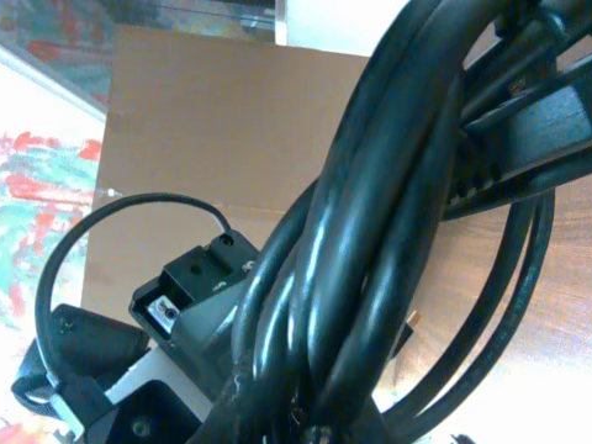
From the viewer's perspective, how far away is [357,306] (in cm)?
7.9

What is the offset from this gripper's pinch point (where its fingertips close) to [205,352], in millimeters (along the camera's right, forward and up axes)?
(-42, 84, -23)

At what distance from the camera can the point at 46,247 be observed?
2.370 metres

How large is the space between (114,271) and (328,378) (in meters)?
0.962

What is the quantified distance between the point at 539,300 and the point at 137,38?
97.3 centimetres

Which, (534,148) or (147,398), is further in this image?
(147,398)

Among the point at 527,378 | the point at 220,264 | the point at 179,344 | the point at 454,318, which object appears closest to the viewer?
the point at 179,344

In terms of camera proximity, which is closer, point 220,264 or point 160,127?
point 220,264

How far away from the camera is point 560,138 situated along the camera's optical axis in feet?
0.279

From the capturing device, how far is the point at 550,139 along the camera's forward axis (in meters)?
0.086

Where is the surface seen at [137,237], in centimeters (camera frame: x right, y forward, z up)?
(-36.7, 93.8, -3.6)

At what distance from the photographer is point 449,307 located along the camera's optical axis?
0.729m

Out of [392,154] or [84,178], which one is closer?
[392,154]

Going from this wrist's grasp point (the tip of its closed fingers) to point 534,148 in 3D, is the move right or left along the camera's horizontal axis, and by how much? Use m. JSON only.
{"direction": "right", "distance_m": 0.052}

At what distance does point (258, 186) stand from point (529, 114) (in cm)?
86.9

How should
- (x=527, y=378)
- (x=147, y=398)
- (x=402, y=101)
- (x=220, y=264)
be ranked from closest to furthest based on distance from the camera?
(x=402, y=101)
(x=147, y=398)
(x=220, y=264)
(x=527, y=378)

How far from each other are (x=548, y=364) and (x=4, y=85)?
2.114 meters

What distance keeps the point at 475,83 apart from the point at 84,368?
9.33 inches

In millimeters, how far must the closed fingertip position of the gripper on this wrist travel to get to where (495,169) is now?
66

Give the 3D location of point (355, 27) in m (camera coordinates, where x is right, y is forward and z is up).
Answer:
(0.127, 0.840, 0.411)

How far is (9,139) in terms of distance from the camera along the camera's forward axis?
235.3 cm

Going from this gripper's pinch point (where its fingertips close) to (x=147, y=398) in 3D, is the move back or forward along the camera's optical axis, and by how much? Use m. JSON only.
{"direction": "forward", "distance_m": 0.061}

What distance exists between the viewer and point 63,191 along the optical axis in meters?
2.374

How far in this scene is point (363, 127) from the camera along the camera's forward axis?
0.077m

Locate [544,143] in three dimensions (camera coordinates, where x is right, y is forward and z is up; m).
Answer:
(0.055, 0.087, 0.017)

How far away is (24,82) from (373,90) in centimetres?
200.2

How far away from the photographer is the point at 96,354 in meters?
0.230
